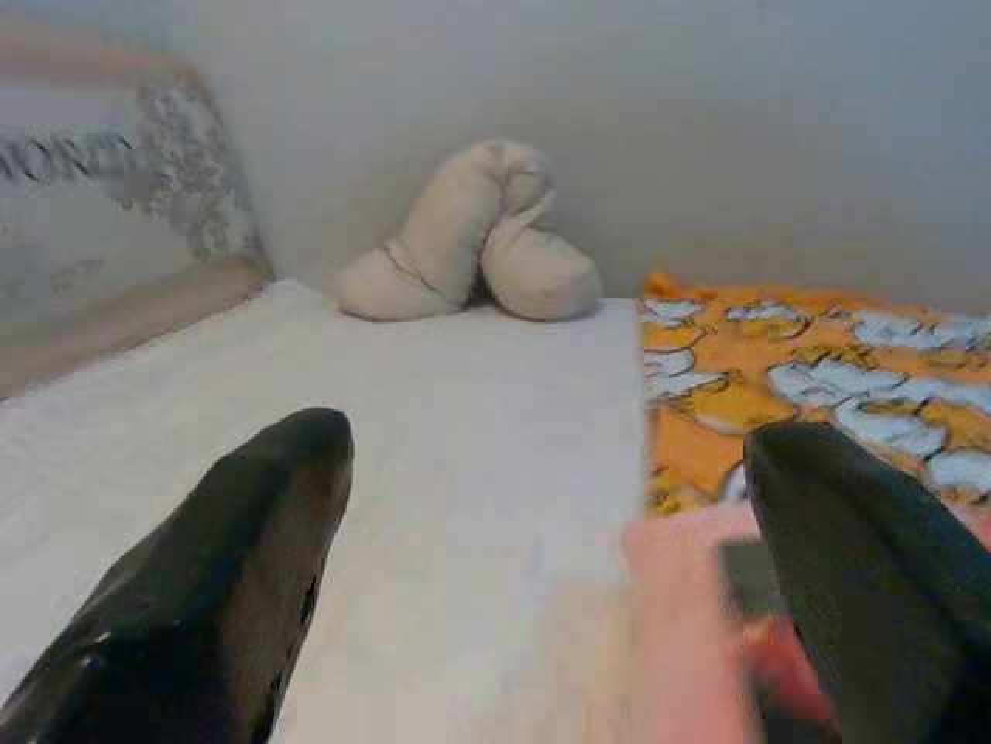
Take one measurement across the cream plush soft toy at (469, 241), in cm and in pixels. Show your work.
Actual span ≈ 24.4 cm
Edge pixels: (469, 148), (469, 293)
Span in pixels = 293 - 148 = 145 px
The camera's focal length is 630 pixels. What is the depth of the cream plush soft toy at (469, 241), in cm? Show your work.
Depth = focal length · actual span / span in pixels = 630 · 24.4 / 145 = 106.0 cm
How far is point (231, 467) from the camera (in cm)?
7.8
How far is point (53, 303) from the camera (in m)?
0.873
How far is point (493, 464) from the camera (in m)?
0.615
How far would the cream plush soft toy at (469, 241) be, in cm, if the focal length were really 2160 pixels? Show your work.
Depth = focal length · actual span / span in pixels = 2160 · 24.4 / 145 = 363.5 cm
